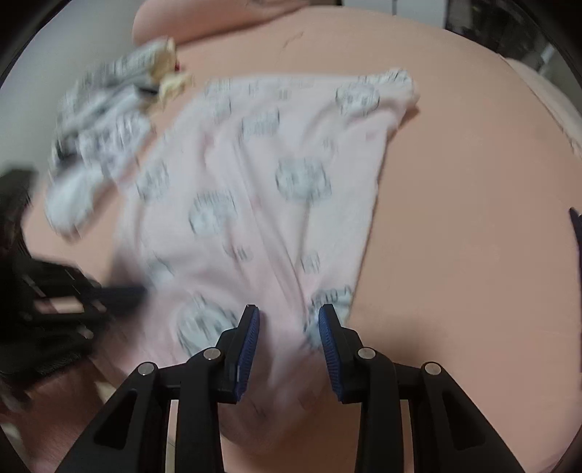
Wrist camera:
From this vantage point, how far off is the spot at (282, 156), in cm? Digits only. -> 16.6
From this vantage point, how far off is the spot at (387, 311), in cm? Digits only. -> 13.2
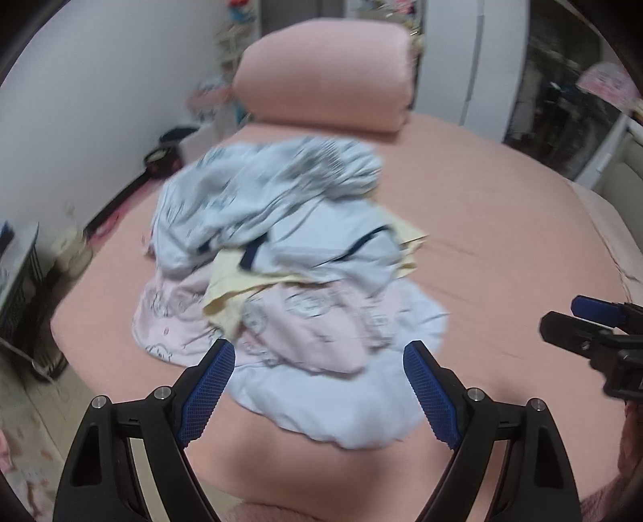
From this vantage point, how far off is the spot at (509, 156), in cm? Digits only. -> 71.0
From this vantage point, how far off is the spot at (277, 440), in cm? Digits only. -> 20.8
